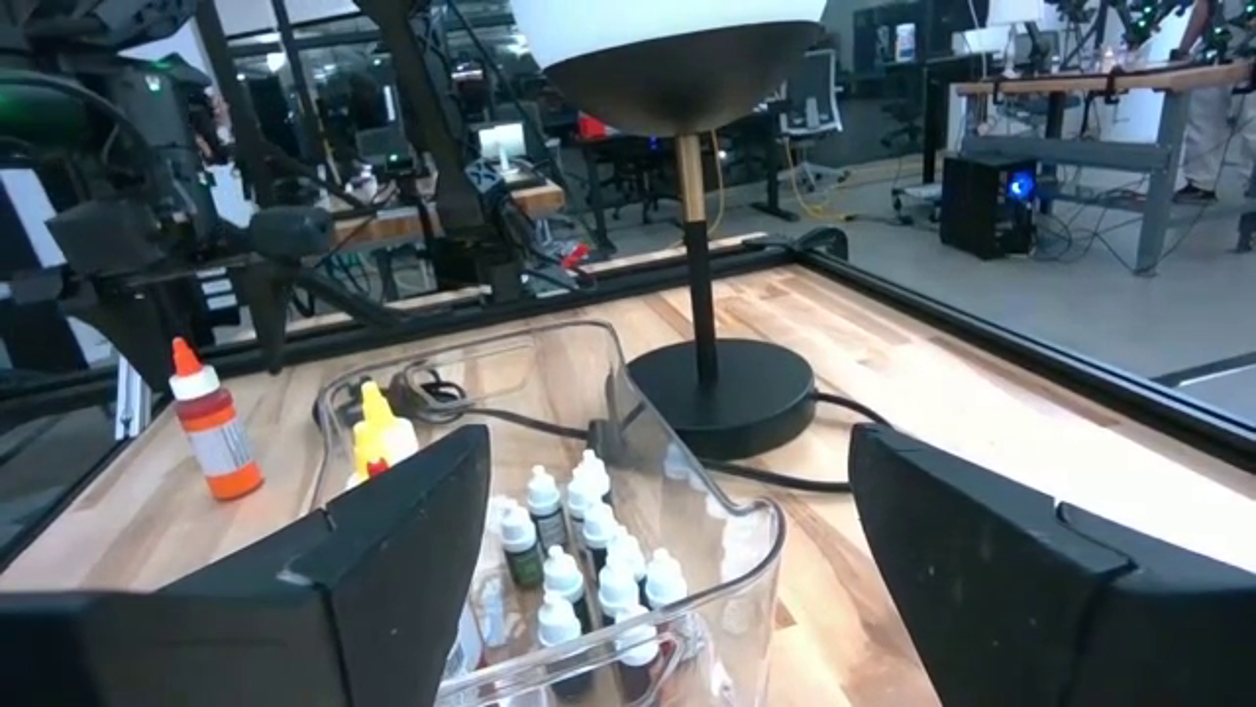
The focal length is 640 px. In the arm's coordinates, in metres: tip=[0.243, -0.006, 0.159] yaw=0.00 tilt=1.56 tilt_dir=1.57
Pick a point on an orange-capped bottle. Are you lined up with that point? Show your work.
Orange-capped bottle: at (203, 399)
Where the gripper would land if lowered straight down: below the image
Offset right in the image ≈ -0.321 m
Offset up in the image ≈ 0.299 m
Image right, in the arm's axes = (cos(yaw), sin(yaw)) = (cos(0.00), sin(0.00)) = (1.000, 0.000)
Image up, in the arm's axes = (-sin(yaw), cos(yaw)) = (0.000, 1.000)
Move = offset right × image right + offset up × image up = -0.321 × (1.000, 0.000) + 0.299 × (0.000, 1.000) = (-0.321, 0.299) m
New position = tip + move = (0.243, -0.006) + (-0.321, 0.299) = (-0.078, 0.293) m
Distance to move = √((-0.321)² + 0.299²) = 0.439 m
Lined up (within 0.02 m)? 0.439 ≥ 0.02, so no
